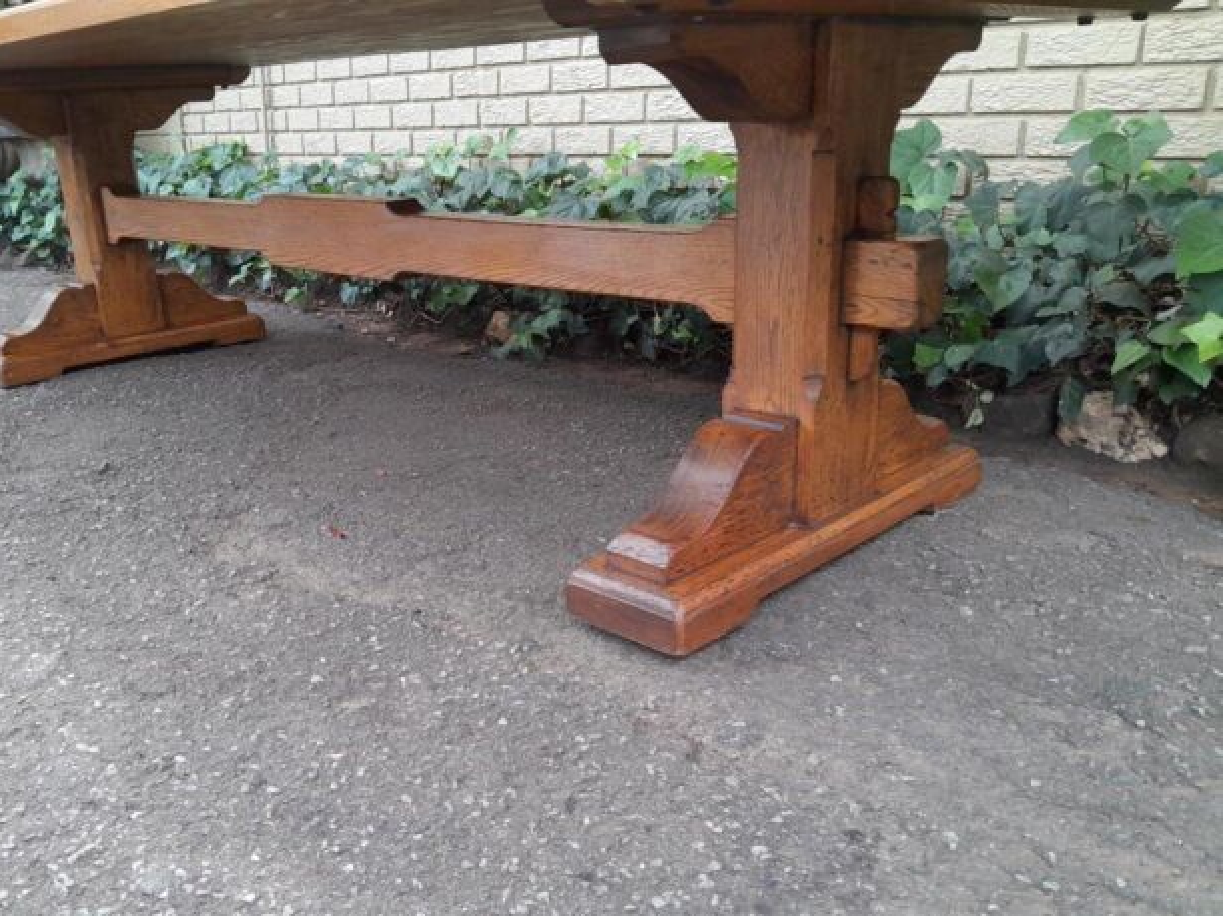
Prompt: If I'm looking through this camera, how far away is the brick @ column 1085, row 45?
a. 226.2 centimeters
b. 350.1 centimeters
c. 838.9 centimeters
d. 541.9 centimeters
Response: b.

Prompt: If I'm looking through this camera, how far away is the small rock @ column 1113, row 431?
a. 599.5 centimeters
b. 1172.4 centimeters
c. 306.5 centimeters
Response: c.

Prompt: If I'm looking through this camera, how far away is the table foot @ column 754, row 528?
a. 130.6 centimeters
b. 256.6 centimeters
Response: b.

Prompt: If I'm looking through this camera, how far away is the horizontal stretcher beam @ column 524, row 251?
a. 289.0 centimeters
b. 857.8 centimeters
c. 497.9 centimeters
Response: a.

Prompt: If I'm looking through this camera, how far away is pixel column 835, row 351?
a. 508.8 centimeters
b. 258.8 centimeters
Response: b.

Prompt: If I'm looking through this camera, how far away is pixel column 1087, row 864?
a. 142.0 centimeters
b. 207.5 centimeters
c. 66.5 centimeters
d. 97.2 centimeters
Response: b.

